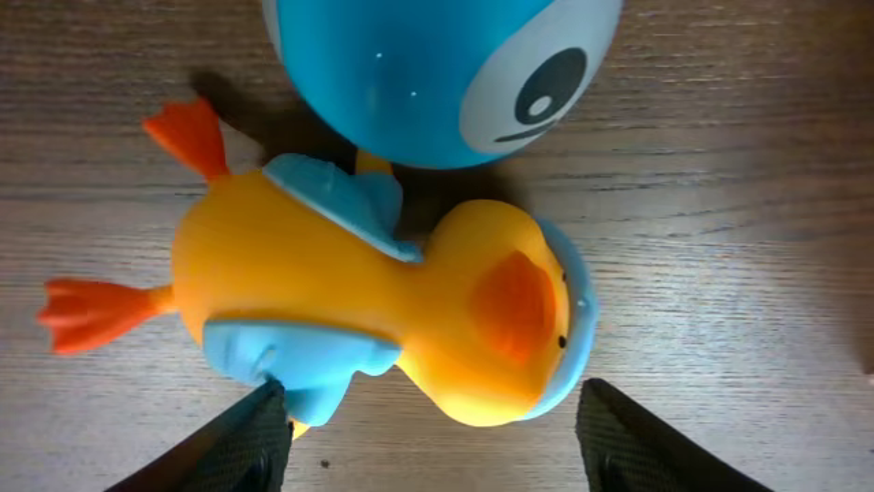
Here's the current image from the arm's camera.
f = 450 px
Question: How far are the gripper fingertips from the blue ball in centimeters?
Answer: approx. 7 cm

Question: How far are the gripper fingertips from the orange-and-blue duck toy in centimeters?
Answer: approx. 3 cm

